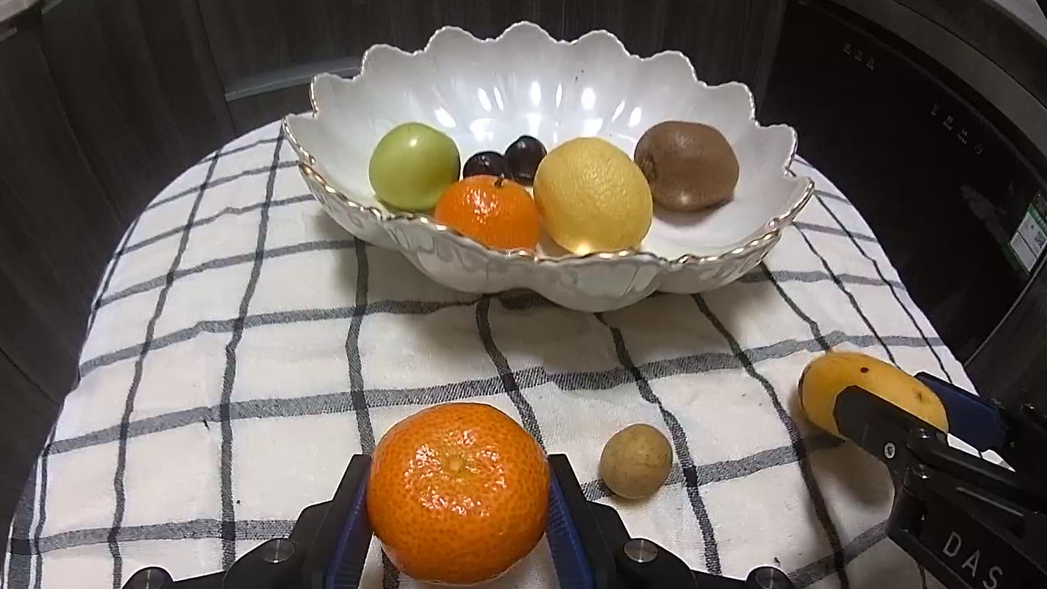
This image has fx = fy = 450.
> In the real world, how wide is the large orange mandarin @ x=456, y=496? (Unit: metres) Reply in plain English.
The real width of the large orange mandarin @ x=456, y=496 is roughly 0.041 m.
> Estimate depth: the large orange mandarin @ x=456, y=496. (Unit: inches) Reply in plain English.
The distance from the camera to the large orange mandarin @ x=456, y=496 is 3.6 in.
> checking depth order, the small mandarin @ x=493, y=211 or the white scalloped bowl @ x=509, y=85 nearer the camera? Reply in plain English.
Between the small mandarin @ x=493, y=211 and the white scalloped bowl @ x=509, y=85, the one more in the foreground is the small mandarin.
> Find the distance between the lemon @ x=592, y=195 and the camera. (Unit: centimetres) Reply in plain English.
From the lens, the lemon @ x=592, y=195 is about 18.0 cm away.
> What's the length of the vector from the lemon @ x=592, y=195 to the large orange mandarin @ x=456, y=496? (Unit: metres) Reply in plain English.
The segment joining the lemon @ x=592, y=195 and the large orange mandarin @ x=456, y=496 has a length of 0.143 m.
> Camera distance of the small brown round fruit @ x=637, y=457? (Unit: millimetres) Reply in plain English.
The camera sees the small brown round fruit @ x=637, y=457 at a depth of 138 mm.
